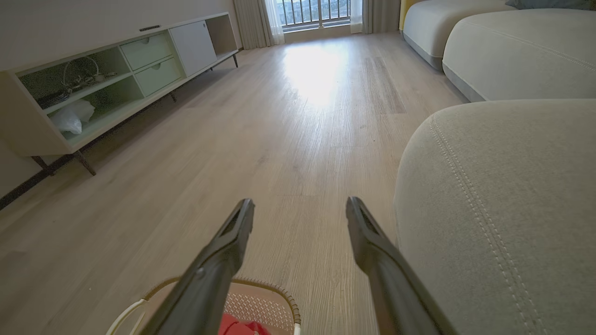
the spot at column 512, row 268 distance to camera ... 179 millimetres
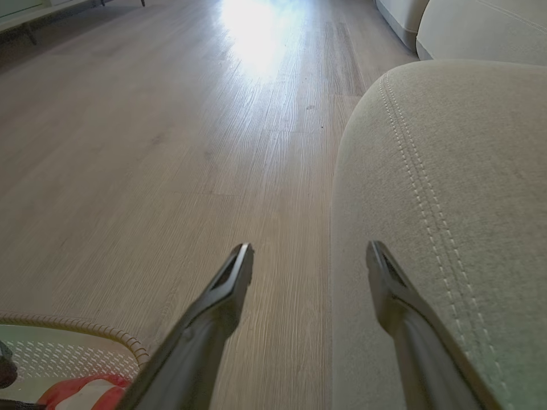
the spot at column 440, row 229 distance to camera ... 140 millimetres
